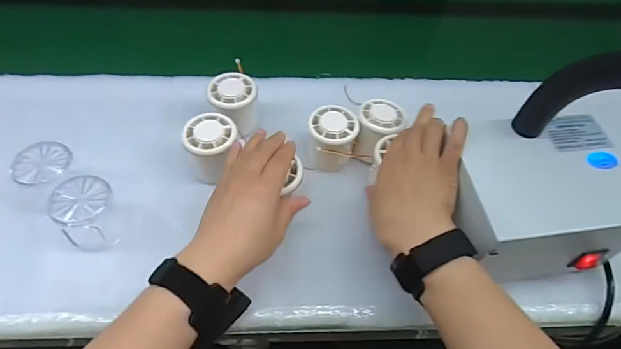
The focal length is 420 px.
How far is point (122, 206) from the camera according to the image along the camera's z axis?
442mm

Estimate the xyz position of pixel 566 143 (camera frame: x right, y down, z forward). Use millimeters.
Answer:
(241, -29, 399)

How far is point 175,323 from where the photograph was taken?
30.0 centimetres

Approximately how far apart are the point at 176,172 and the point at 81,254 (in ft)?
0.41

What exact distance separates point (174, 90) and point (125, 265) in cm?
26.8

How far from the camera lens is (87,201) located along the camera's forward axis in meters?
0.40

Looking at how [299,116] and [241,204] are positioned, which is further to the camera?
[299,116]

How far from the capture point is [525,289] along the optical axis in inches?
18.83

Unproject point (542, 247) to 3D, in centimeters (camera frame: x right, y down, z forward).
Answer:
(25.5, 8.0, 46.7)

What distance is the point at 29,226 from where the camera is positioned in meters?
0.44

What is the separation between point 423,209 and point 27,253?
38.8 centimetres

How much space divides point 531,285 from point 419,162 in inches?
8.54

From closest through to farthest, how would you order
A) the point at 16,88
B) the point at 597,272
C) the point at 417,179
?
the point at 417,179 → the point at 597,272 → the point at 16,88

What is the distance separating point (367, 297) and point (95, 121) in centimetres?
41.6

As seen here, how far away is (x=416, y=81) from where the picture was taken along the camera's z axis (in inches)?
23.31

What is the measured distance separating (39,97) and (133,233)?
0.881 ft

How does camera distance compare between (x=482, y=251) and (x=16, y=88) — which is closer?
(x=482, y=251)

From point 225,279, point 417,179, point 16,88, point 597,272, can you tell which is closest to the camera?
point 225,279

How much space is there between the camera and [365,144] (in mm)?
473

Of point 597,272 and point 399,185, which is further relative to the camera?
point 597,272

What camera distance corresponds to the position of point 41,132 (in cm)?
53.6

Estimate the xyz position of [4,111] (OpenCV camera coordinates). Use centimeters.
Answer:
(-39.0, -8.1, 54.0)

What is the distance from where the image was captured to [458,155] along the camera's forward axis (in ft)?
1.25
